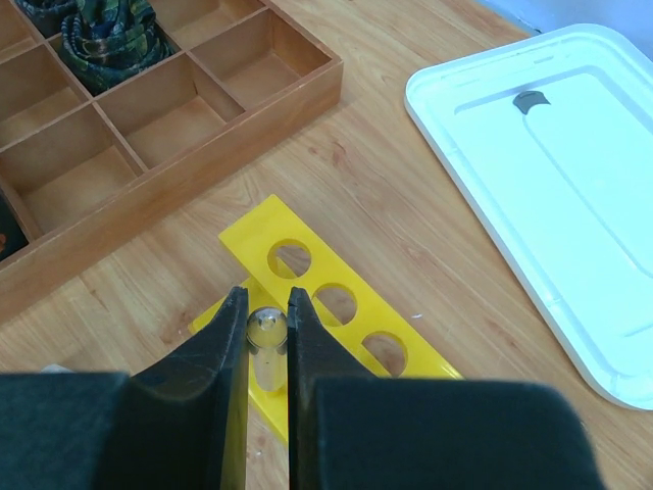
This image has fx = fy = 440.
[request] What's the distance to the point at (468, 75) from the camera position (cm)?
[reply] 39.4
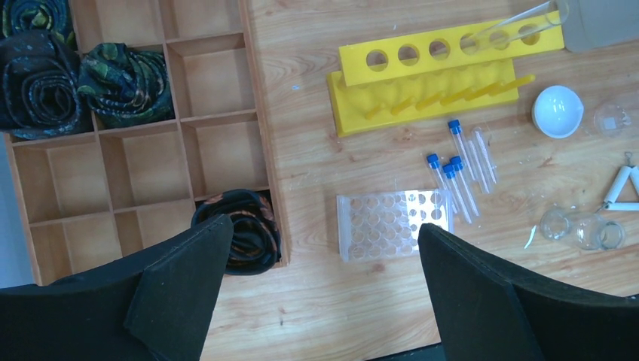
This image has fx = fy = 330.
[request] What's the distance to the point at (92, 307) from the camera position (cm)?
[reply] 6.2
